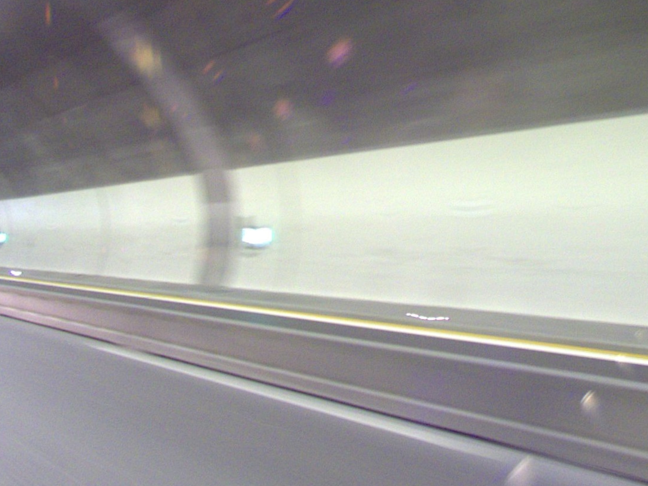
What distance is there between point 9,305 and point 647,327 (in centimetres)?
1084

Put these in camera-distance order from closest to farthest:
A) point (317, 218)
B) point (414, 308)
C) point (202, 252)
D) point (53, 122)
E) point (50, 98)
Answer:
point (414, 308) → point (317, 218) → point (202, 252) → point (50, 98) → point (53, 122)

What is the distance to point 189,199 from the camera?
17204mm

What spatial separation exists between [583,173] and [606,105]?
1055 mm

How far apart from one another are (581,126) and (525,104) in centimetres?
96

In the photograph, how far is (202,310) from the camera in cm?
1181

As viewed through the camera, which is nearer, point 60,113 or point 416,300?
point 416,300

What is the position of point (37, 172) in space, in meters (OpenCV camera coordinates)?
(-11.09, -2.68, 24.26)

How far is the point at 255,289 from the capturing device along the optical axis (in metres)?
14.4

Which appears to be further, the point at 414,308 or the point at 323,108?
the point at 323,108

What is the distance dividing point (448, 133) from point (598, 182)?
111 inches

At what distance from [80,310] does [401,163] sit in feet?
19.9

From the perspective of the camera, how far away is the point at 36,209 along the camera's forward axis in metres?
25.8

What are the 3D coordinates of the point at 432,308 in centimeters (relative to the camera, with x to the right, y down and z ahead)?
(189, 110, 1017)

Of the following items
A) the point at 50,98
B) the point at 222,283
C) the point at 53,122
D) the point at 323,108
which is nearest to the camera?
the point at 323,108

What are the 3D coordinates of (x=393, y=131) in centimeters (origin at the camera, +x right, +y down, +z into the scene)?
(134, -208, 1125)

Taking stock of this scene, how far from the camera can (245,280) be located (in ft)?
49.3

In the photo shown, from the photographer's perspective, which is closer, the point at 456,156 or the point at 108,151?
the point at 456,156

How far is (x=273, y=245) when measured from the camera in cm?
1452

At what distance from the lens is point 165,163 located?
1753 cm

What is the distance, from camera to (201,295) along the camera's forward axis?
14.0 meters

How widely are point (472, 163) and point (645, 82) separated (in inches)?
124

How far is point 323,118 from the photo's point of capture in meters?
12.4
